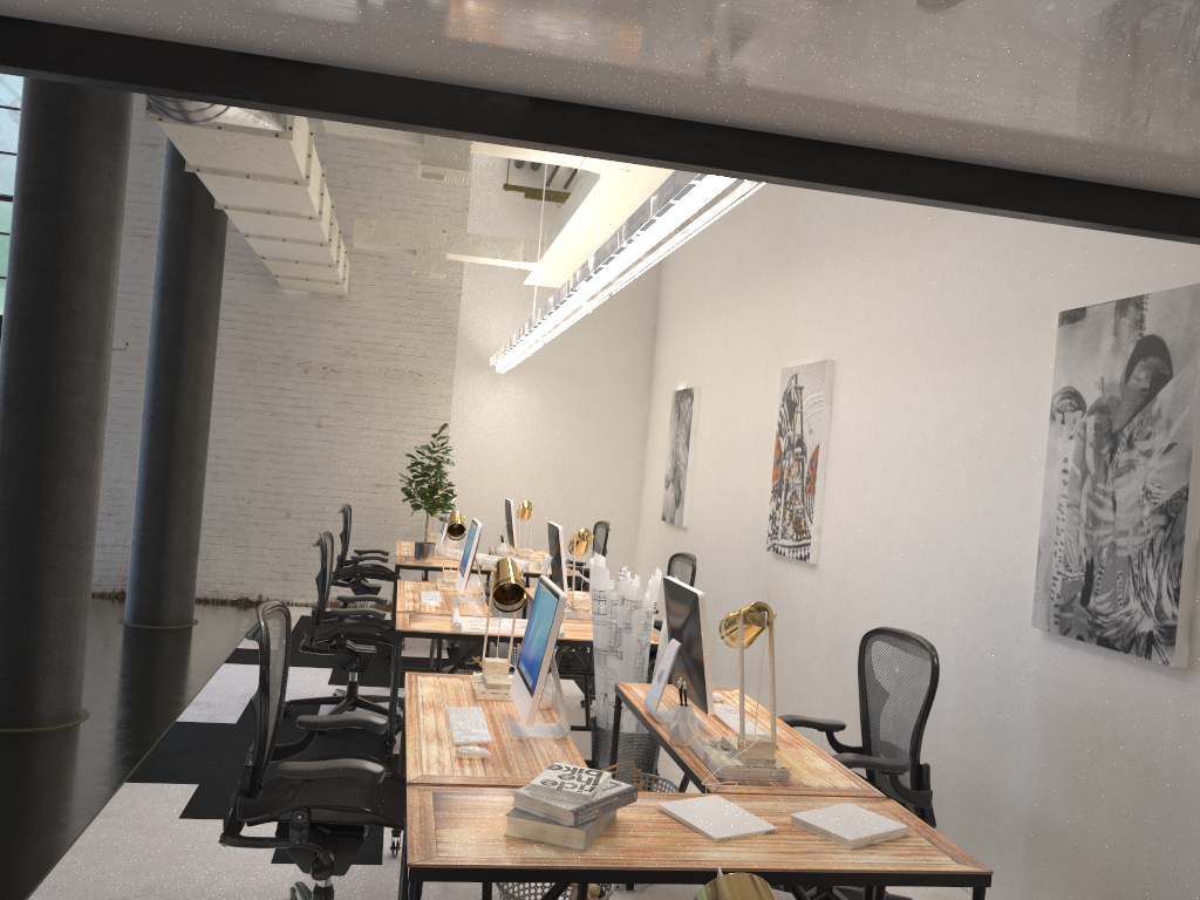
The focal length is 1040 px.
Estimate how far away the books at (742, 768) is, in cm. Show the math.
Edge pixels: (690, 746), (788, 779)
True size ≈ 31.8 cm
Size in pixels = √((788 - 690)² + (779 - 746)²) = 103 px
Depth = focal length × true size / size in pixels = 1040 × 31.8 / 103 = 321.1 cm
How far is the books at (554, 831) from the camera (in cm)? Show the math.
Edge pixels: (506, 815), (616, 816)
True size ≈ 26.7 cm
Size in pixels = √((616 - 506)² + (816 - 815)²) = 110 px
Depth = focal length × true size / size in pixels = 1040 × 26.7 / 110 = 252.4 cm
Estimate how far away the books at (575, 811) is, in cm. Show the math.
Edge pixels: (513, 806), (636, 800)
True size ≈ 30.0 cm
Size in pixels = √((636 - 513)² + (806 - 800)²) = 123 px
Depth = focal length × true size / size in pixels = 1040 × 30.0 / 123 = 253.7 cm
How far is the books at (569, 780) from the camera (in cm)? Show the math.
Edge pixels: (529, 789), (611, 774)
True size ≈ 20.5 cm
Size in pixels = √((611 - 529)² + (789 - 774)²) = 83 px
Depth = focal length × true size / size in pixels = 1040 × 20.5 / 83 = 256.9 cm
